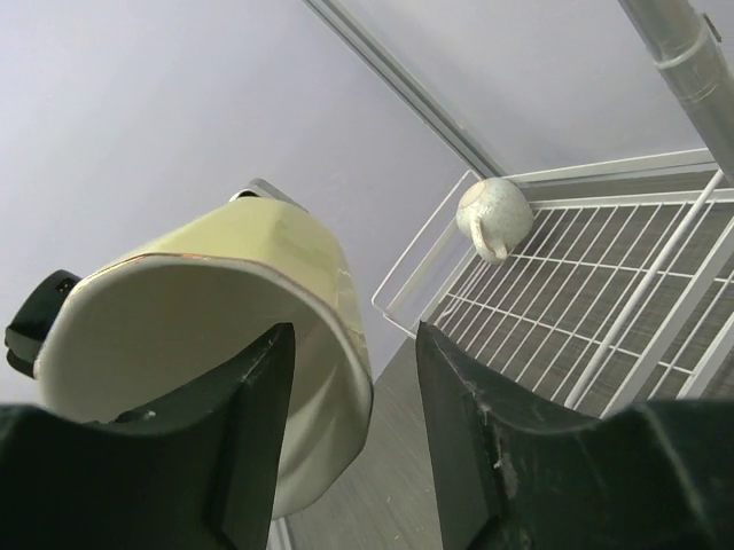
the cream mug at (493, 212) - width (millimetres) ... 101
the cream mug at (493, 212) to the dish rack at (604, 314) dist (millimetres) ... 187
